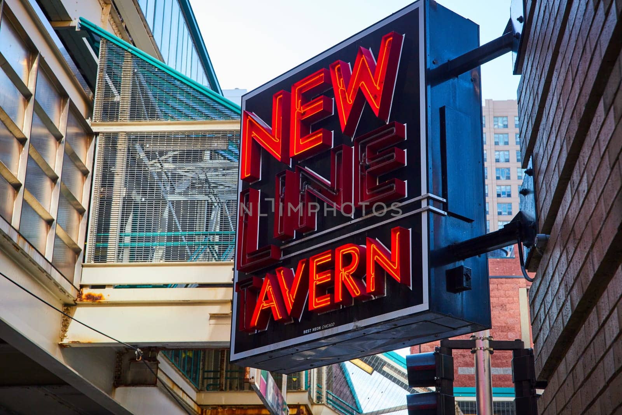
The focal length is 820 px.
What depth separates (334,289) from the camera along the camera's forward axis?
1025 centimetres

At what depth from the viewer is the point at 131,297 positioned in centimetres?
1420

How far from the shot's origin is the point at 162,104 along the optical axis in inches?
610

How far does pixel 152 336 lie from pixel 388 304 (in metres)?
5.69

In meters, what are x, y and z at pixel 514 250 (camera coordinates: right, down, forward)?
(10.90, 2.31, 43.88)

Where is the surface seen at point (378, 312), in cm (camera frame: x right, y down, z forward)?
(79, 124, 964)

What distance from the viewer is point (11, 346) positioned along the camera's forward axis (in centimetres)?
1438

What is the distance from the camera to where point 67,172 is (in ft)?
47.7

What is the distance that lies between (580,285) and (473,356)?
121 feet

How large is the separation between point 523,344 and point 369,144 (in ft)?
13.8

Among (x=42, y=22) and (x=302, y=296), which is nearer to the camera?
(x=302, y=296)

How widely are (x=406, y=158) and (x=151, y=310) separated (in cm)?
602

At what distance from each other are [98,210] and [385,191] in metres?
6.78

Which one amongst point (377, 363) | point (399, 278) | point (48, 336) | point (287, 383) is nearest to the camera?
point (399, 278)

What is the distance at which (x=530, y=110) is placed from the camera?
8.94m

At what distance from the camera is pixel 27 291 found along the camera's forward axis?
12086 mm

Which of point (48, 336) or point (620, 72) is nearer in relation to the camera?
point (620, 72)

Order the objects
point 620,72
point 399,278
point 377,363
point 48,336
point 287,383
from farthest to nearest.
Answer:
point 377,363 → point 287,383 → point 48,336 → point 399,278 → point 620,72

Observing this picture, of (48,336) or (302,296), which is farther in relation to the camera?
(48,336)

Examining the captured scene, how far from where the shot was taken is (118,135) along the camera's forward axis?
603 inches

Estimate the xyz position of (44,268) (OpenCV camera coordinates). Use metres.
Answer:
(-4.24, 0.98, 13.04)

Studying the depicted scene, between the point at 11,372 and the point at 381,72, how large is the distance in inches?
387

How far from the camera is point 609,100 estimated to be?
5.70m
